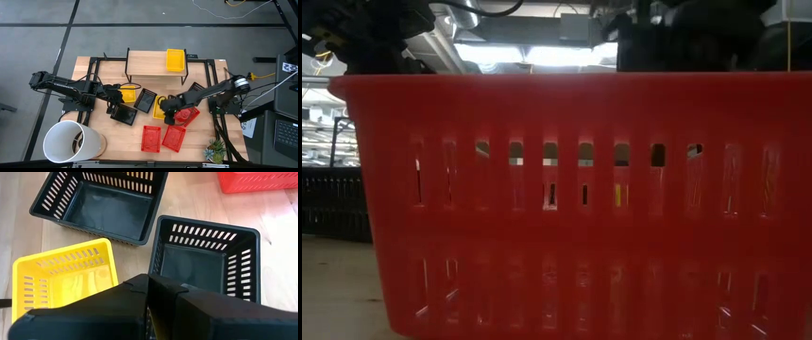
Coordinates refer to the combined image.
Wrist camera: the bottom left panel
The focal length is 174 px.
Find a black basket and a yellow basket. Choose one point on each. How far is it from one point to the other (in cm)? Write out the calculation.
Black basket: at (206, 259), depth ≈ 23.5 cm
Yellow basket: at (63, 280), depth ≈ 24.1 cm
Gap in the image plane ≈ 19.8 cm
Depth gap = 24.1 - 23.5 = 0.6 cm
Straight-line distance = √(gap in the image plane² + depth gap²) = √(19.8² + 0.6²) = 19.8 cm
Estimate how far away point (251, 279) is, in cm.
17.7
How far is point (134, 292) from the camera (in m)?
0.064
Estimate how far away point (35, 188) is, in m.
0.294
